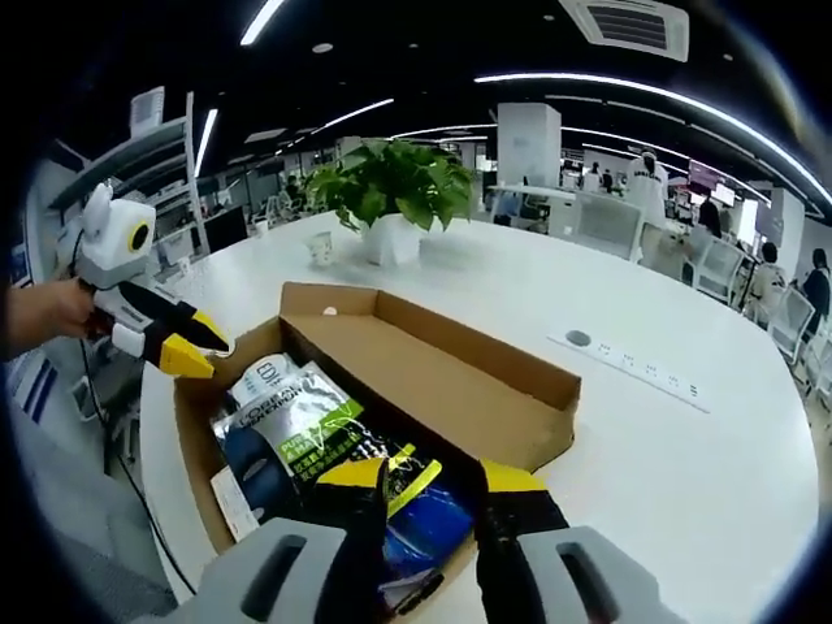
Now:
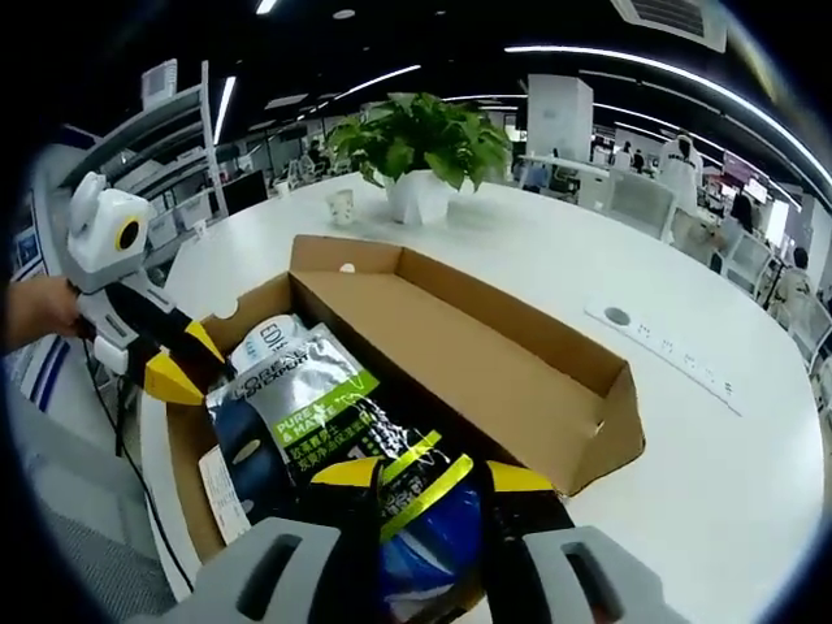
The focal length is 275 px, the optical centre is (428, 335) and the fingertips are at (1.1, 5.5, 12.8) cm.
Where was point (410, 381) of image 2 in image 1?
[390, 406]
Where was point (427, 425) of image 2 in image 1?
[404, 440]
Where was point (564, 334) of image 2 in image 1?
[524, 360]
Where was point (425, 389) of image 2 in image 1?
[403, 412]
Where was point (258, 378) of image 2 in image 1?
[260, 409]
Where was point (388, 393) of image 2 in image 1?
[372, 417]
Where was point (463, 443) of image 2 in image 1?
[435, 452]
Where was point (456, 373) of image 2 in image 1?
[427, 399]
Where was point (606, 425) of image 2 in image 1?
[558, 431]
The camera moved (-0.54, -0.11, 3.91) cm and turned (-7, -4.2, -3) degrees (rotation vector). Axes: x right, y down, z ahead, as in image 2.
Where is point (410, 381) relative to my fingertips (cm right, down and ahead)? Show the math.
In image 1: (390, 406)
Lens distortion: too large to triangulate
Estimated depth ≈ 14.6 cm
Right of the camera = (x - centre x) × depth / focal length = (410 - 428) × 14.6 / 275 = -1.0 cm
Down from the camera = (y - centre y) × depth / focal length = (381 - 335) × 14.6 / 275 = 2.4 cm
Offset = (right, down, depth) - fingertips = (-1.0, 2.4, 14.6) - (1.1, 5.5, 12.8) = (-2.1, -3.1, 1.8) cm
Between the fingers? no
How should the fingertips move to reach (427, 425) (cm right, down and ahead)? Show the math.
In image 1: (404, 440)
Lens distortion: too large to triangulate
Estimated depth ≈ 14.5 cm
Right of the camera ≈ -0.1 cm
Down from the camera ≈ 4.9 cm
Offset = (right, down, depth) - fingertips = (-0.1, 4.9, 14.5) - (1.1, 5.5, 12.8) = (-1.2, -0.6, 1.7) cm
Between the fingers? no
